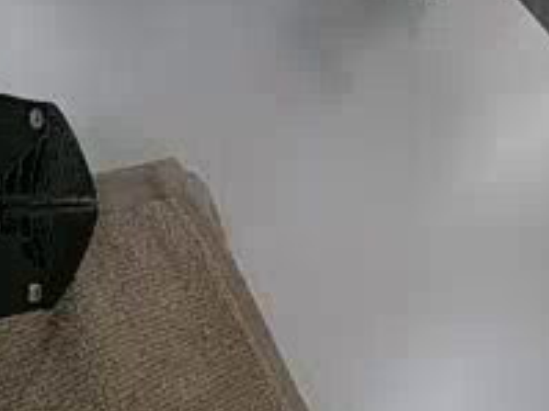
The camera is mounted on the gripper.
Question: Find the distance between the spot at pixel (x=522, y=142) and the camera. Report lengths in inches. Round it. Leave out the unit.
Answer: 18

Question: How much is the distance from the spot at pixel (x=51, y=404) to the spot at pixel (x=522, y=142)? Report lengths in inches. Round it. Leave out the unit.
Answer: 15

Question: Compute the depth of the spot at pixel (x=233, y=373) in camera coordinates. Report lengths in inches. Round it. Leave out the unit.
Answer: 9

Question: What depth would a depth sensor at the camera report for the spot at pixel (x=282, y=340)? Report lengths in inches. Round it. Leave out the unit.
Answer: 10

